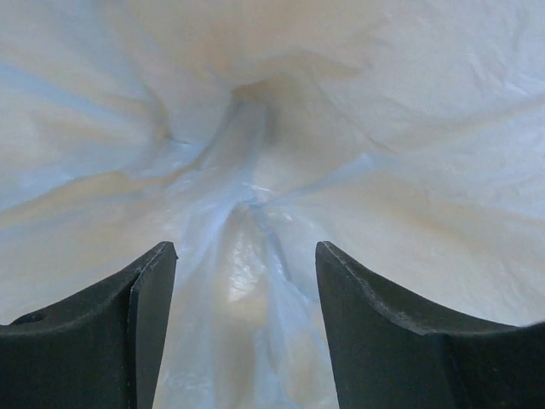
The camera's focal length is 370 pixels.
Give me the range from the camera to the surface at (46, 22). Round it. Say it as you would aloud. twenty-seven centimetres
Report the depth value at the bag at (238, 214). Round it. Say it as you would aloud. thirty centimetres
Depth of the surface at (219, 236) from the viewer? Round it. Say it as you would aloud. thirty centimetres
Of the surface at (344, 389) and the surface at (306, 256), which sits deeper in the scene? the surface at (306, 256)
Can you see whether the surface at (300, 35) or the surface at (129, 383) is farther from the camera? the surface at (300, 35)
